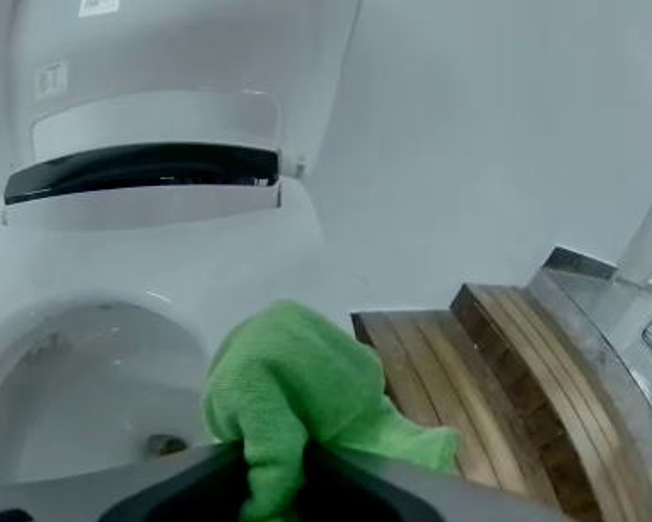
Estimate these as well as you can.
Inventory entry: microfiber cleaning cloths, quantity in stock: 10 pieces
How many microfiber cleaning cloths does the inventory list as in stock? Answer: The inventory lists 10 pieces in stock.
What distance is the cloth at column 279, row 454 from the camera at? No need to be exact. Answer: roughly 3 inches
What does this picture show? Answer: It shows a close view of a gripper with a green cloth over a white toilet, next to slatted wooden steps.
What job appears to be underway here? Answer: Wiping down a toilet
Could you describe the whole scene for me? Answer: A gripper holds a bunched green cloth beside a white toilet with its lid raised and a glossy black strip near the hinge. To the right, slatted wooden steps sit against a plain pale wall, with a grey stone-like edge beside them.
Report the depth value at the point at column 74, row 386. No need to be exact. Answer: roughly 8 inches
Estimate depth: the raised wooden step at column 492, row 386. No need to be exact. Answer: roughly 23 inches
